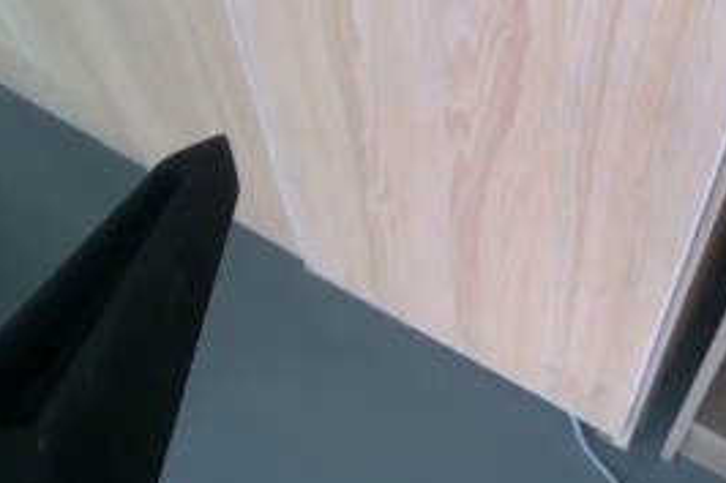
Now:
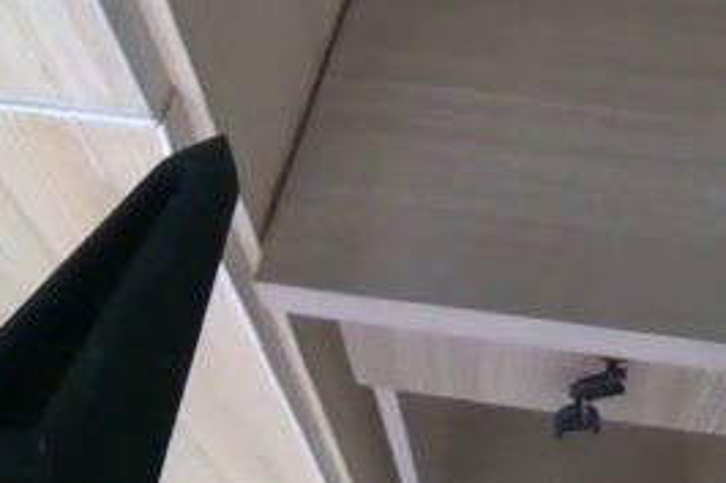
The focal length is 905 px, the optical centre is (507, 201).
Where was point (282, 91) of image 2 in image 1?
out of view
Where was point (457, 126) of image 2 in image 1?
out of view
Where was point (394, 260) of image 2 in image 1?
out of view
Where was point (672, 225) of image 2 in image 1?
out of view
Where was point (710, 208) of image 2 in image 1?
out of view
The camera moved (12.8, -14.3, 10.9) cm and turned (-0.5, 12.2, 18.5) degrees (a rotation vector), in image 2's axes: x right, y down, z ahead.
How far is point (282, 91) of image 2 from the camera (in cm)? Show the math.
Same point in image 1: out of view, so can't triangulate
Depth by eye ≈ 43.4 cm
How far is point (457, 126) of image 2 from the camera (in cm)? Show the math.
Same point in image 1: out of view, so can't triangulate
Depth by eye ≈ 46.8 cm
